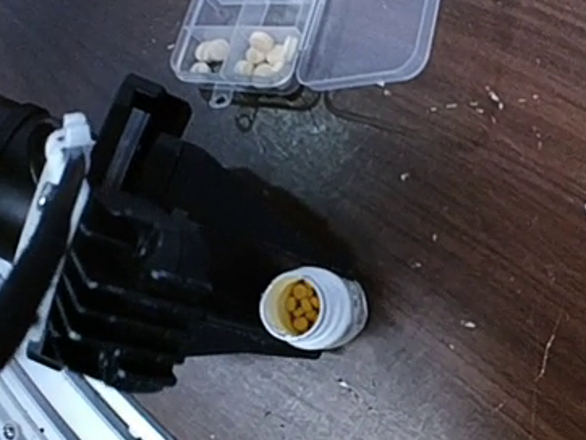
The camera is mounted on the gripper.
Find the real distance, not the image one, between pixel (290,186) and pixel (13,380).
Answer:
approx. 200 mm
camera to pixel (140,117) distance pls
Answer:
approx. 169 mm
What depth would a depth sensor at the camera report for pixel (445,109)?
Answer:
approx. 218 mm
